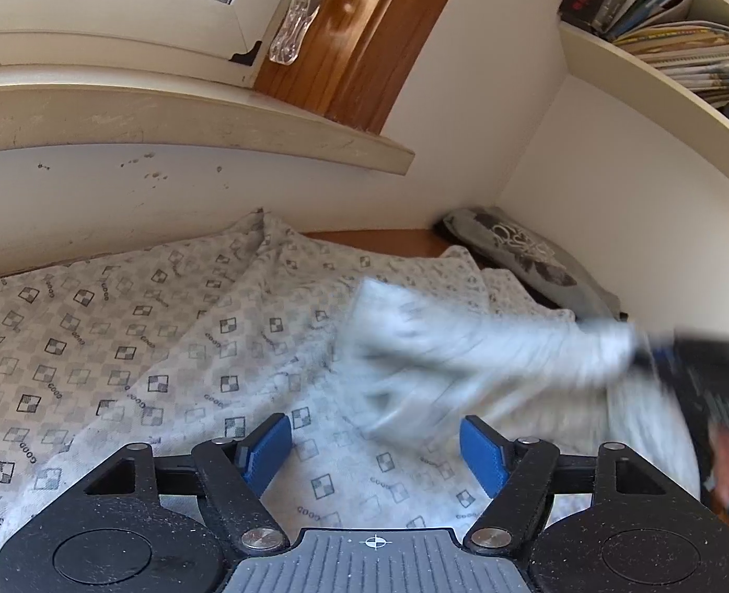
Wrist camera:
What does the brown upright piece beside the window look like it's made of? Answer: It looks like it's made of wood.
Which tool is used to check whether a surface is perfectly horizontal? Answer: A spirit level
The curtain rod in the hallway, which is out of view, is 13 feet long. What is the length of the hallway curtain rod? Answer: 13 feet
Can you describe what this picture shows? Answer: A gripper with blue pads faces a bed covered by a patterned sheet, while a pale, blurry object moves on the right below a window sill and a corner shelf.
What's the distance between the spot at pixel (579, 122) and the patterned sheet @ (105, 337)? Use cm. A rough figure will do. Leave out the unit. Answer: 91
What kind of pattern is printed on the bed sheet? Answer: It has small checkered squares or diamonds in grey and black, with small lettering among them.
